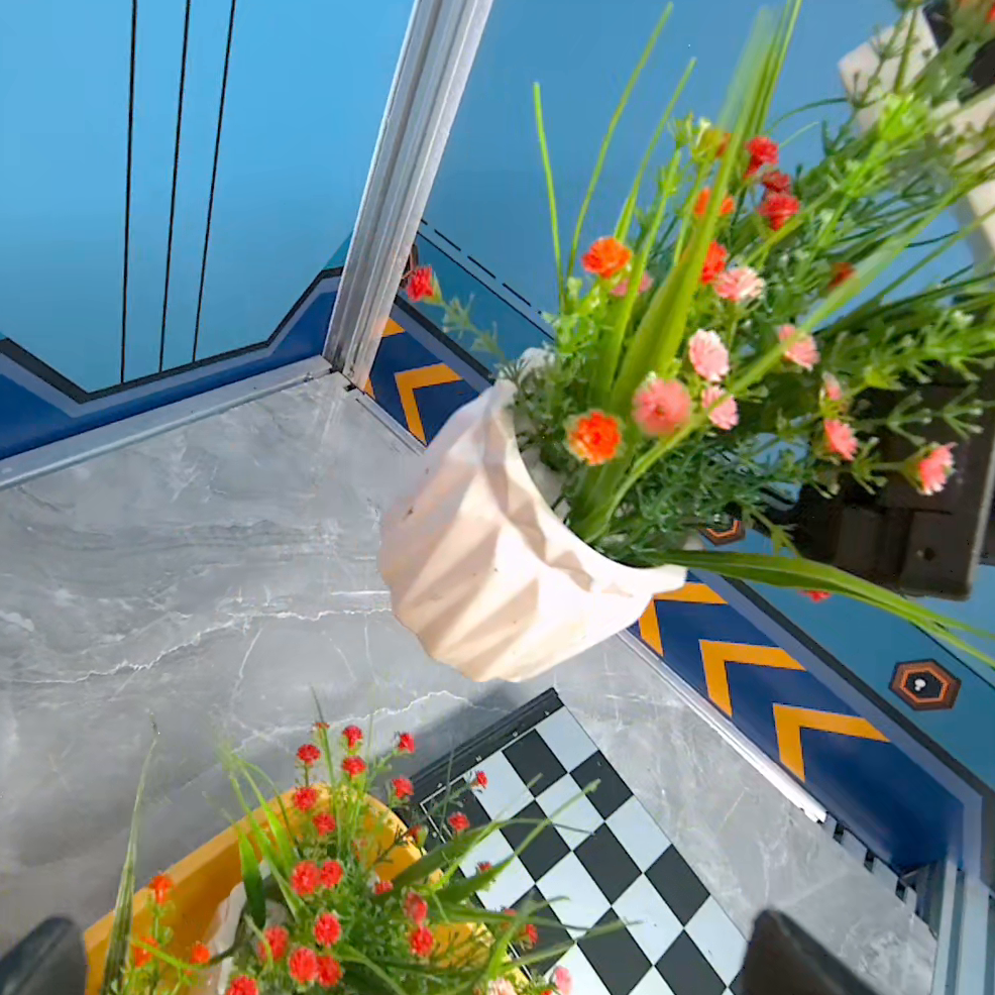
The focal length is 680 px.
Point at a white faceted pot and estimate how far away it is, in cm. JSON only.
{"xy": [504, 591], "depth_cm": 21.0}
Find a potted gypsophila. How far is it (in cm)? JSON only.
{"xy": [759, 360], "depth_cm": 15.2}
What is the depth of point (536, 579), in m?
0.203
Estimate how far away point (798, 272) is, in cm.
15.4
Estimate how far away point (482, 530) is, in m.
0.205
